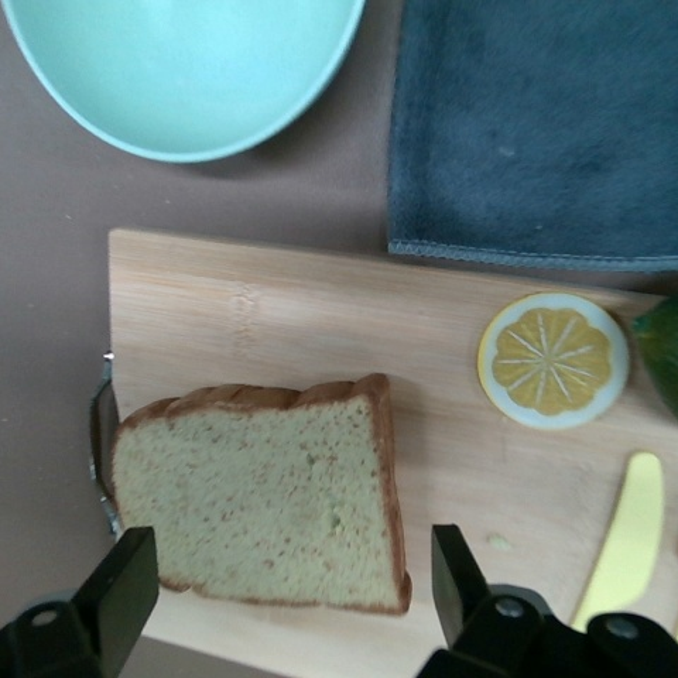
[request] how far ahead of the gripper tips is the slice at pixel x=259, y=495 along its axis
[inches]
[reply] 3.6
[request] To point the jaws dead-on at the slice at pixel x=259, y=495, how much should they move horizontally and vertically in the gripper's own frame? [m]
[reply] left 0.022 / down 0.023
